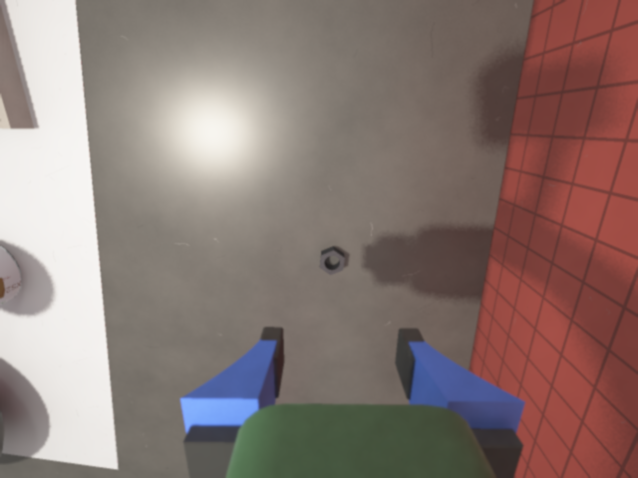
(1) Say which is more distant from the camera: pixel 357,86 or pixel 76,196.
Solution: pixel 76,196
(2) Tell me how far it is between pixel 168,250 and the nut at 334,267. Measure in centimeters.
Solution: around 14.1 centimetres
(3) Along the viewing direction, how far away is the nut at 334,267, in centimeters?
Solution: around 25.3 centimetres
